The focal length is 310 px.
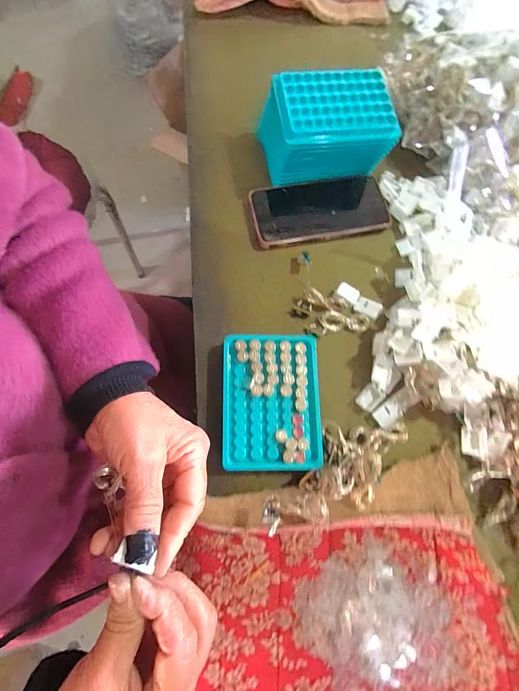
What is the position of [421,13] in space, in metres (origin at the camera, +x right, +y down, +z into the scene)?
(0.245, -0.506, 0.507)

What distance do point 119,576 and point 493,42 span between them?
64.1 cm

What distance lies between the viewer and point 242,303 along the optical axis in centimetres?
36.0

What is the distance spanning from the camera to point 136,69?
128.0 centimetres

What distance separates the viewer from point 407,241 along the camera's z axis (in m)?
0.394

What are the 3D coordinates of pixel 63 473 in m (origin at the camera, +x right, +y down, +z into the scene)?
(-0.168, 0.110, 0.254)

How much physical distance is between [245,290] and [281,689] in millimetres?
371

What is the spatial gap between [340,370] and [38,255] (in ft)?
0.990

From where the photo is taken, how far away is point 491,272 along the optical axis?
1.060 ft

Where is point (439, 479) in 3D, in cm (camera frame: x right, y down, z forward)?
(17.9, 13.5, 31.7)

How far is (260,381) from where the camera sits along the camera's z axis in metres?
0.310

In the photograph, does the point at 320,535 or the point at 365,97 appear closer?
the point at 320,535

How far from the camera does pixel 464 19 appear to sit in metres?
0.515

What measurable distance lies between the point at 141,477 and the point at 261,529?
143 mm

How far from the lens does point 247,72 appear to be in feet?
1.515

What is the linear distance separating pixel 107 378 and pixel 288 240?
25.6cm

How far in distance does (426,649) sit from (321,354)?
11.04 inches

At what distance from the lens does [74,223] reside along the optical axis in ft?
0.887

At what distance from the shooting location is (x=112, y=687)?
168 millimetres

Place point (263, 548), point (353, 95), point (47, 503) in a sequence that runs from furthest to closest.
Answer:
point (353, 95) > point (263, 548) > point (47, 503)

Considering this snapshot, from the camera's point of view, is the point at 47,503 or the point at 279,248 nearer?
the point at 47,503

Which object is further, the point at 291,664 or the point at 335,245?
the point at 335,245

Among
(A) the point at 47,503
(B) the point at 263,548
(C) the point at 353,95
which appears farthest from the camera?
(C) the point at 353,95
